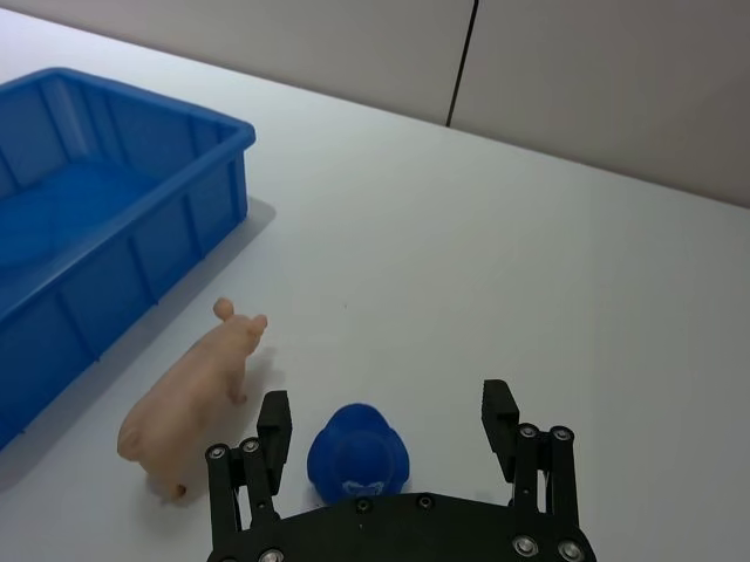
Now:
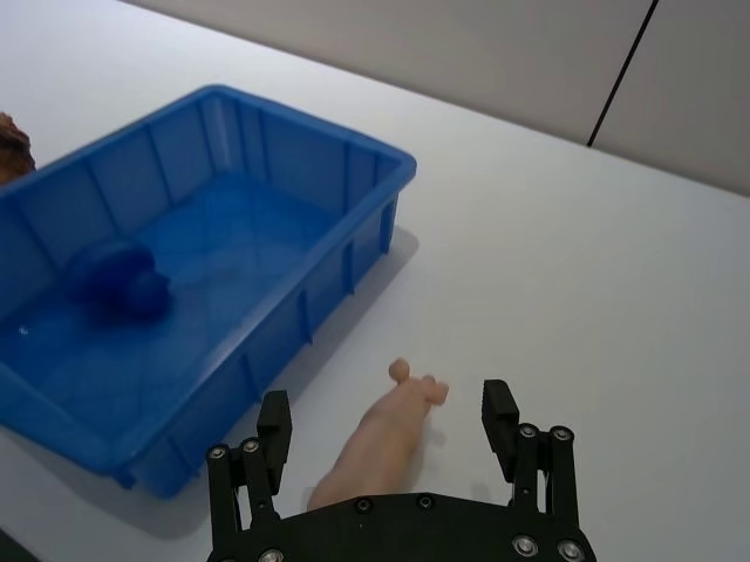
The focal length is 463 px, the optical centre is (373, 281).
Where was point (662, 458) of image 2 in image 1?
[485, 374]
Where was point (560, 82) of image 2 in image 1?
[412, 68]
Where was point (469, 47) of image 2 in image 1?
[328, 39]
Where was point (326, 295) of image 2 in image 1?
[168, 256]
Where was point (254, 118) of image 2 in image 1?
[101, 100]
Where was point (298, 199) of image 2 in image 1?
[156, 180]
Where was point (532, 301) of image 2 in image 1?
[380, 256]
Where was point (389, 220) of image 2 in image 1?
[238, 187]
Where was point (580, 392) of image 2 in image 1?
[417, 327]
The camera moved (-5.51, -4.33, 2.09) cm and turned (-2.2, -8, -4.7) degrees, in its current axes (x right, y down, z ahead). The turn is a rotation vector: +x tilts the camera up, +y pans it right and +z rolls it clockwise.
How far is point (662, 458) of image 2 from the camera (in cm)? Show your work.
In image 1: (485, 374)
Lens distortion: small
Without the rotation = (485, 374) rotated by (2.2, 8, 4.7) degrees = (547, 371)
Shift in x = 547 - 662 = -115 px
Pixels from centre = 547 - 373 = 174 px
Depth = (focal length · move right - pixels from centre · move ahead) / shift = (463 · (-5.51) - 174 · 2.09) / (-115) = (-2551.13 - 363.66) / (-115) = -2914.79 / (-115) = 25.3 cm
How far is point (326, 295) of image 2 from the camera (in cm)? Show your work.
In image 1: (168, 256)
Lens distortion: small
Without the rotation = (168, 256) rotated by (2.2, 8, 4.7) degrees = (244, 226)
Shift in x = 244 - 326 = -82 px
Pixels from centre = 244 - 373 = -129 px
Depth = (focal length · move right - pixels from centre · move ahead) / shift = (463 · (-5.51) - (-129) · 2.09) / (-82) = (-2551.13 - (-269.61)) / (-82) = -2281.52 / (-82) = 27.8 cm
